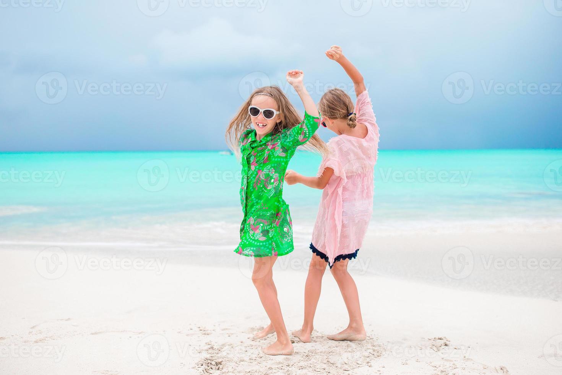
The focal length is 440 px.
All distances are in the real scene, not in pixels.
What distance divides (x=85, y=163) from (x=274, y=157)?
38.1 metres

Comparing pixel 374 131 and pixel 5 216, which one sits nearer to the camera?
pixel 374 131

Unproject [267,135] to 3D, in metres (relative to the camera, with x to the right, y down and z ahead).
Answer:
(-0.09, -0.35, 2.96)

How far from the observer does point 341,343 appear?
3189mm

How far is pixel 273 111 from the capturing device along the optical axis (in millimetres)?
2877

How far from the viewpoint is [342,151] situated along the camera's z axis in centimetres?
309

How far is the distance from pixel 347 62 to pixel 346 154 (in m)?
0.65

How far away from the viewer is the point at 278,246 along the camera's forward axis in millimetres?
2863

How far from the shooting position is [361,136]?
125 inches

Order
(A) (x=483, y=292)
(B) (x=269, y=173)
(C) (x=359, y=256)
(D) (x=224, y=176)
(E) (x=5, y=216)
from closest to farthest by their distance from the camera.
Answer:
1. (B) (x=269, y=173)
2. (A) (x=483, y=292)
3. (C) (x=359, y=256)
4. (E) (x=5, y=216)
5. (D) (x=224, y=176)

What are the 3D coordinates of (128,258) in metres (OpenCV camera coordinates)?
(-2.01, 0.94, 5.83)

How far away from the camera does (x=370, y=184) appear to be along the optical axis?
3234 millimetres

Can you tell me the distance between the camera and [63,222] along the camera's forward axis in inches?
356

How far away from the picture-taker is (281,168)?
9.47 feet

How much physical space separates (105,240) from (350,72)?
5.61 metres

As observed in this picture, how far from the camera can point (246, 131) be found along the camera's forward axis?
316 cm

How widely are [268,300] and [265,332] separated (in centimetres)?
48

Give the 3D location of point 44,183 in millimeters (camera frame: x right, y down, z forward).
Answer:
(-9505, -176, 17750)

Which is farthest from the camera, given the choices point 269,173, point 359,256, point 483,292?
point 359,256

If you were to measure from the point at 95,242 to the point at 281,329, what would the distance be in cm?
509

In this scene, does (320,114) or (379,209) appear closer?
(320,114)

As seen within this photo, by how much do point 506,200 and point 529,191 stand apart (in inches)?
98.4

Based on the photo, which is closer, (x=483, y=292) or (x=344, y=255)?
(x=344, y=255)
